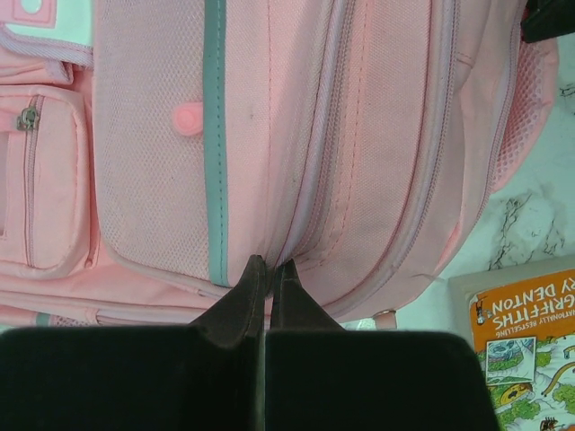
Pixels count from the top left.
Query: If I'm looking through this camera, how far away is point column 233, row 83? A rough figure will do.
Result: About 14 cm
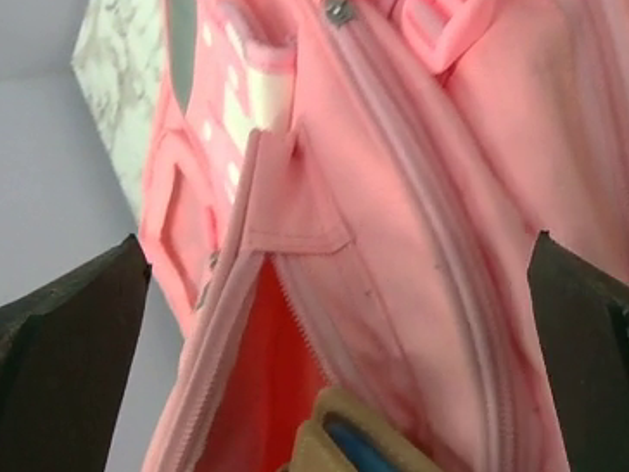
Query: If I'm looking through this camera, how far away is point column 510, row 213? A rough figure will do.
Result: About 18 cm
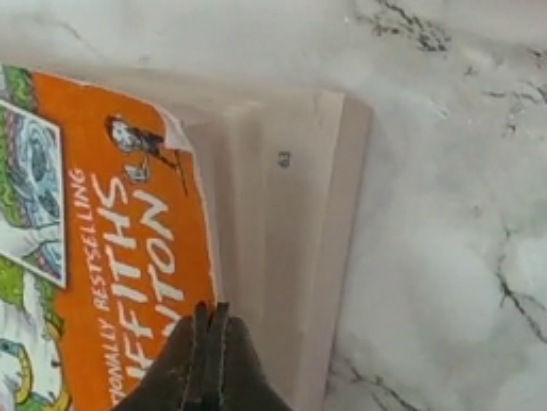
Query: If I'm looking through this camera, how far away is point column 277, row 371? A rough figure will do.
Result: About 19 cm
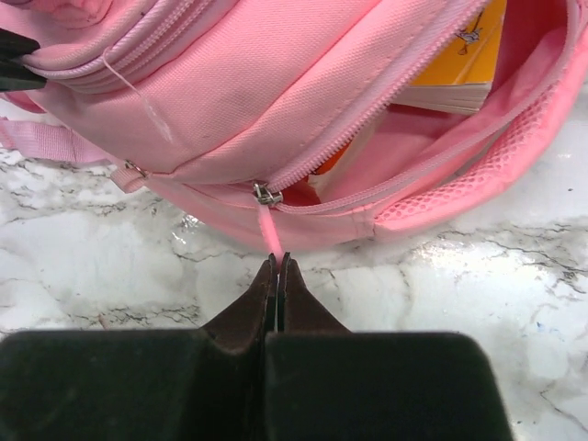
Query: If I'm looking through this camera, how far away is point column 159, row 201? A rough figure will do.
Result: About 25 cm
